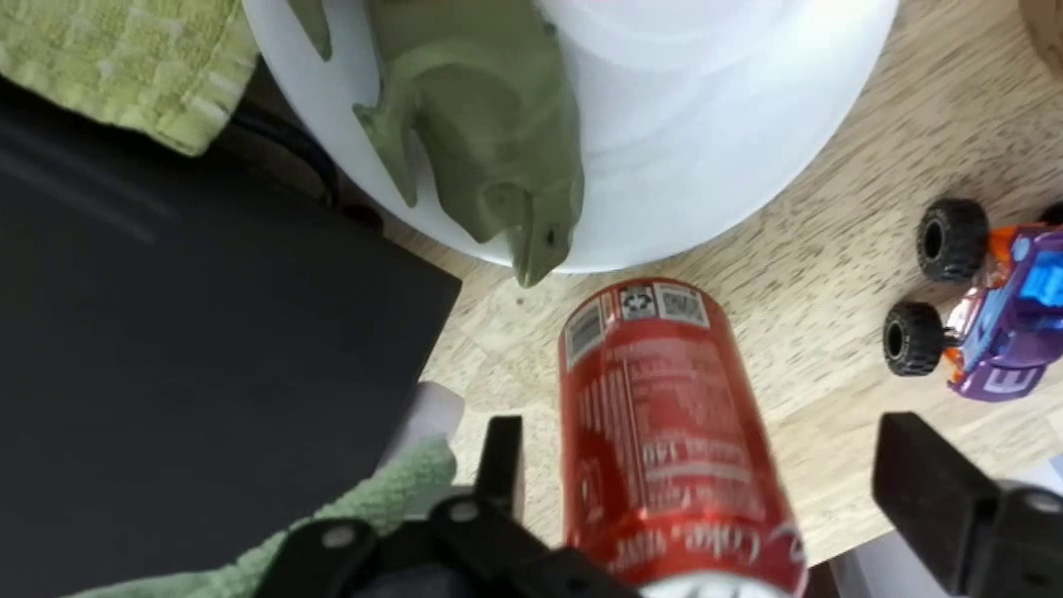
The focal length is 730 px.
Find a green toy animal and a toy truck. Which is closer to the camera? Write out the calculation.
Green toy animal: pixel (499, 131), depth ≈ 18.8 cm
Toy truck: pixel (1027, 300), depth ≈ 22.7 cm
Comparison: 18.8 < 22.7
Closer to the camera: green toy animal
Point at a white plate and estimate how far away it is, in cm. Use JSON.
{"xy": [718, 189], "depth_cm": 23.0}
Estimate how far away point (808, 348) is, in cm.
29.3
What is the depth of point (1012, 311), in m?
0.23
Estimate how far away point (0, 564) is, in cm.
11.2
